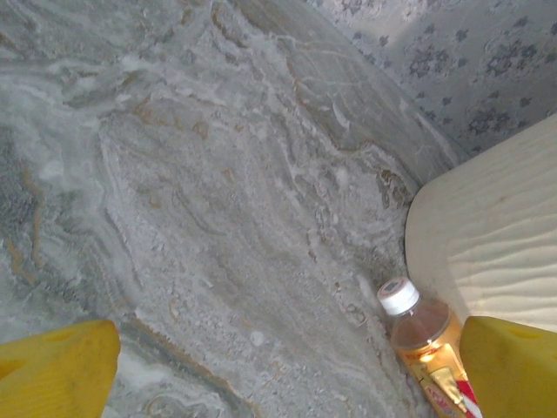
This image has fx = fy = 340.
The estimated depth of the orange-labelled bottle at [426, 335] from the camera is 260 millimeters.
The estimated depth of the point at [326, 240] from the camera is 302 millimeters.
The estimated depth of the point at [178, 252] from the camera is 238 millimeters.
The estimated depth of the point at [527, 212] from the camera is 240 millimeters.
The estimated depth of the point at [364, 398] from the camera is 271 millimeters.
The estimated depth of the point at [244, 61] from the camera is 321 millimeters.
